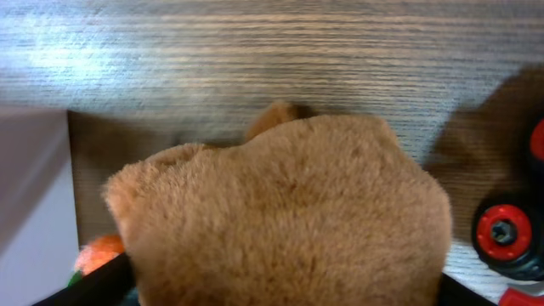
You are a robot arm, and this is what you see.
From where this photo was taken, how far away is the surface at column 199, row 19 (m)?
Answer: Around 0.114 m
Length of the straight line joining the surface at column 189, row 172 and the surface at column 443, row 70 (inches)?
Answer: Around 4.3 in
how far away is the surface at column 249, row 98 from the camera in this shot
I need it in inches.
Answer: Around 4.7 in
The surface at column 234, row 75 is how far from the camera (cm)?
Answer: Around 11.9 cm
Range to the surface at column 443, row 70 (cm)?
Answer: Around 11.5 cm
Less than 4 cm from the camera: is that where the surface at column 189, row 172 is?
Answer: No
